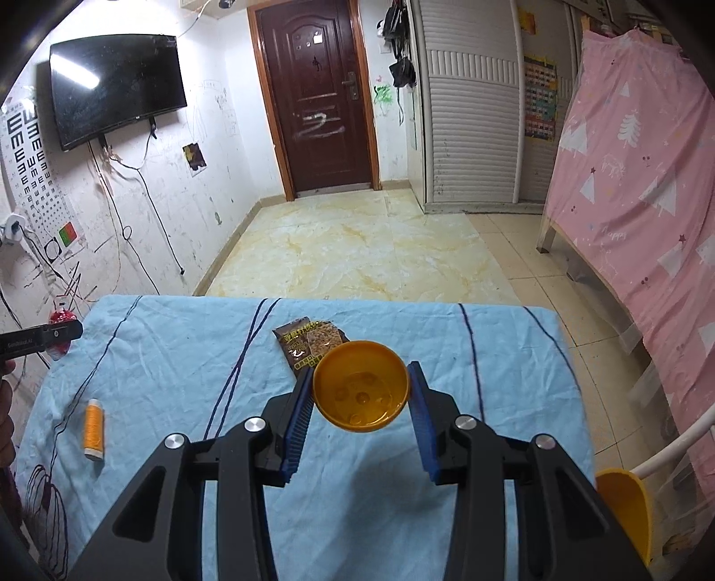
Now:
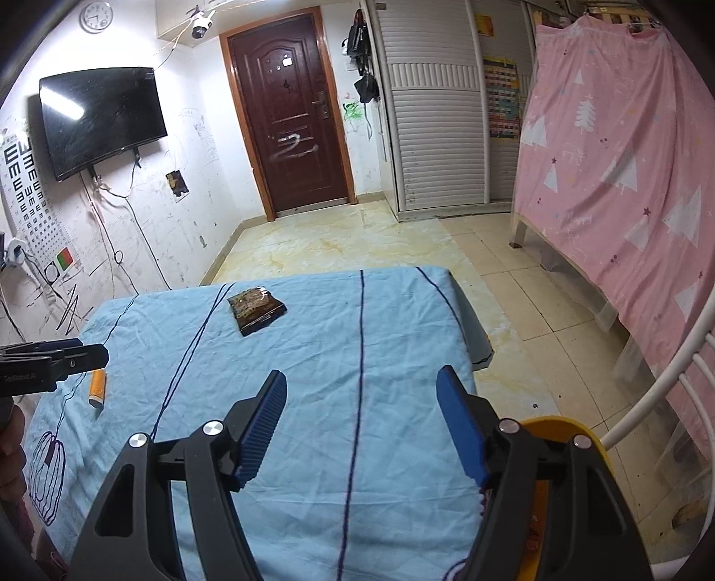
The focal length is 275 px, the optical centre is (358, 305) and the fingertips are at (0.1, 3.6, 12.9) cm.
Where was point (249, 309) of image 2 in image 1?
[314, 356]
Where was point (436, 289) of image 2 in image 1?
[555, 345]
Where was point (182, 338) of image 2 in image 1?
[207, 381]
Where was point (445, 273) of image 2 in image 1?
[556, 321]
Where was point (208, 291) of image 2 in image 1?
[239, 307]
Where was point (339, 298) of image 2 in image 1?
[443, 349]
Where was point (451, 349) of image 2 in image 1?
[579, 431]
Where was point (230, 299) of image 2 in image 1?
[279, 332]
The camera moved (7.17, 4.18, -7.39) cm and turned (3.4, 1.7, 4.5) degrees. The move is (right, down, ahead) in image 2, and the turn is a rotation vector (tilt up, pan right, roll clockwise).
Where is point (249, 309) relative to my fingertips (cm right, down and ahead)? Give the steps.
Match in image 1: (314, 356)
Lens distortion: small
Corrected for the turn = (314, 356) rotated by (-3.4, -1.7, -4.5) degrees = (310, 377)
Disparity in y = 377 − 309 = 68 px
Pixels from centre = 377 − 305 = 72 px
Depth = (focal length × move down − pixels from centre × move ahead) / disparity = (275 × 4.18 − 72 × (-7.39)) / 68 = (1149.5 − (-532.08)) / 68 = 1681.58 / 68 = 24.7 cm
Right of the camera ≈ -10.3 cm
Down from the camera ≈ 0.4 cm
Offset = (right, down, depth) − fingertips = (-10.3, 0.4, 24.7) − (0.1, 3.6, 12.9) = (-10.4, -3.2, 11.8) cm
Would closing now pinch that exact spot? no
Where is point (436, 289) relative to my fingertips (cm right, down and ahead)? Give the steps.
Match in image 1: (555, 345)
Lens distortion: too large to triangulate
Estimated depth ≈ 23.7 cm
Right of the camera ≈ 6.9 cm
Down from the camera ≈ -1.4 cm
Offset = (right, down, depth) − fingertips = (6.9, -1.4, 23.7) − (0.1, 3.6, 12.9) = (6.8, -5.0, 10.8) cm
Would closing now pinch that exact spot? no
